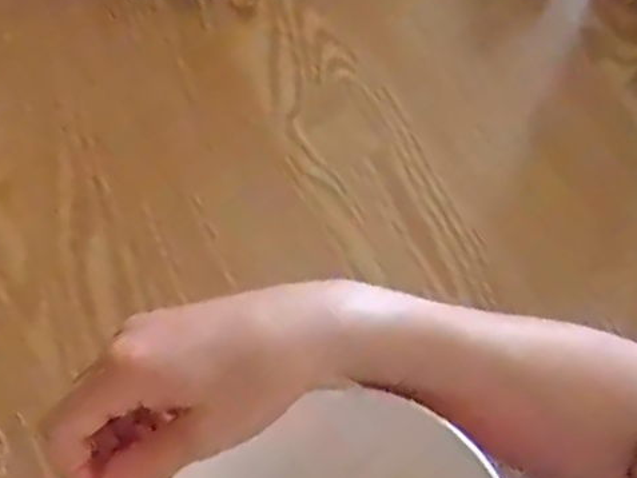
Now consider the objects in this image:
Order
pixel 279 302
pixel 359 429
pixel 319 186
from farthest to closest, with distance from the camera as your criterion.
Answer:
pixel 319 186
pixel 359 429
pixel 279 302

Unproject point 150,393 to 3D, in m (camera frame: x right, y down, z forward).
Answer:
(-0.064, 0.059, 0.348)

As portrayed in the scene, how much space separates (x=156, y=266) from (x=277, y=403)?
0.224m

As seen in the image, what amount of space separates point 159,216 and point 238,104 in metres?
0.091

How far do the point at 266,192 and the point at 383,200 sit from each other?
7.6cm

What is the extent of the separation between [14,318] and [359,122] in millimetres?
246

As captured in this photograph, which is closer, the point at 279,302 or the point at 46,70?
the point at 279,302

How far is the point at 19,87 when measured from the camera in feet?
2.035

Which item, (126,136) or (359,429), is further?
(126,136)

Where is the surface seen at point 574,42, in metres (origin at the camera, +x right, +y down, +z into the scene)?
(0.173, -0.133, 0.595)

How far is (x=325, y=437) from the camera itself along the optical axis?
0.476 metres

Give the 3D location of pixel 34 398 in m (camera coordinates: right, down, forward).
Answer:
(-0.165, 0.093, 0.534)

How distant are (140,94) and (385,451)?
29.6 centimetres

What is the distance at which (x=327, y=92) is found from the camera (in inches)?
23.42

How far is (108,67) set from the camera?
0.620 m

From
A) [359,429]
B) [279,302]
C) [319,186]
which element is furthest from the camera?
[319,186]

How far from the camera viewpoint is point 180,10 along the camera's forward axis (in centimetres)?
62.9

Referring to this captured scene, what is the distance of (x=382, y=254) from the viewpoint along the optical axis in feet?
1.812

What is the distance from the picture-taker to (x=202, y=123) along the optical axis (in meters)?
0.599

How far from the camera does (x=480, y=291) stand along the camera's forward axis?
1.776ft

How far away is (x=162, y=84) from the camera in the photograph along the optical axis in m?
0.612

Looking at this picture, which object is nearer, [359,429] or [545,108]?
[359,429]
